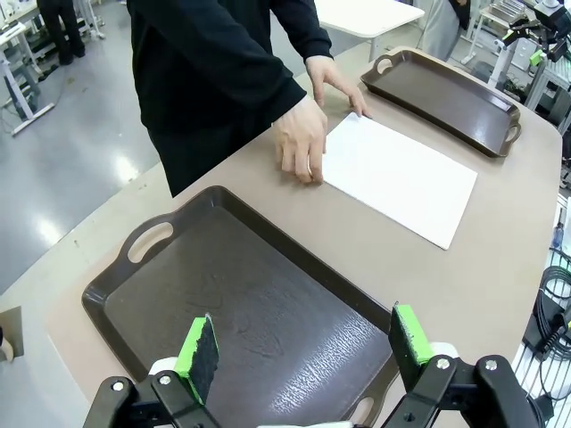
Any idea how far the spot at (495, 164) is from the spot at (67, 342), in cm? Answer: Roughly 87 cm
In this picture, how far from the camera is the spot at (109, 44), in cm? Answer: Roughly 289 cm
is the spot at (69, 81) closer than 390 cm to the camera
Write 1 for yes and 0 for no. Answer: 1
